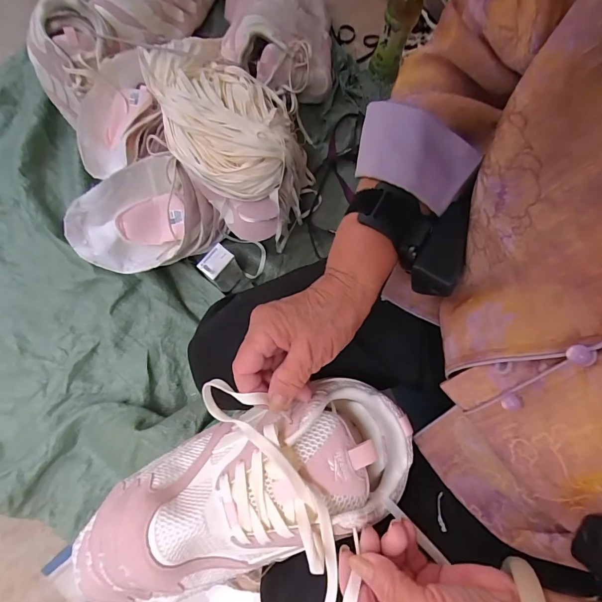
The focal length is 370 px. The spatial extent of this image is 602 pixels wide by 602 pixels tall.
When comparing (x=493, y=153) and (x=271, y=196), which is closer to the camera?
(x=493, y=153)

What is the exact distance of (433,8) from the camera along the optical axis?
91.0cm

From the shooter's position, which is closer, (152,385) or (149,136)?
(149,136)

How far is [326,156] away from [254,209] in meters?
0.290

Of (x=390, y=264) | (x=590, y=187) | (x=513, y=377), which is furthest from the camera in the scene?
(x=390, y=264)

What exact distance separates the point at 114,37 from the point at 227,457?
0.738m

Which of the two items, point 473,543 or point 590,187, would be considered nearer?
point 590,187

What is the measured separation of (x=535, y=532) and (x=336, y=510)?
15.1 centimetres

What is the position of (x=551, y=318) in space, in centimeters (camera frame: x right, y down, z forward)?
(13.7, 1.0, 20.5)

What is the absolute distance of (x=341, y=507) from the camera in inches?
11.10

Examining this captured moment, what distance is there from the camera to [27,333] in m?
0.723

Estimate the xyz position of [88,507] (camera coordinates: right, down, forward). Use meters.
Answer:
(-0.364, 0.354, 0.643)

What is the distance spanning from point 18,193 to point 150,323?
39.2 centimetres

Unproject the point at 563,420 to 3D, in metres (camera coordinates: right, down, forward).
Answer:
(0.134, 0.061, 0.191)

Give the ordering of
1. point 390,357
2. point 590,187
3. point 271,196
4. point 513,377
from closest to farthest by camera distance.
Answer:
point 590,187 < point 513,377 < point 390,357 < point 271,196

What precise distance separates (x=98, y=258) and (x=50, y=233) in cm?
18.9

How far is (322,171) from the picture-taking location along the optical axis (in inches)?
32.18

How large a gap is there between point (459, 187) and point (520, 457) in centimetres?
18.8

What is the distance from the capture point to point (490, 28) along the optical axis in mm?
228

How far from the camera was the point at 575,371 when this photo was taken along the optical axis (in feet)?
0.614

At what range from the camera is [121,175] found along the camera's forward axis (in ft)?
2.019

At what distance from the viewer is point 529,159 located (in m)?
0.207

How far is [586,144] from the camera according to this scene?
0.185 meters
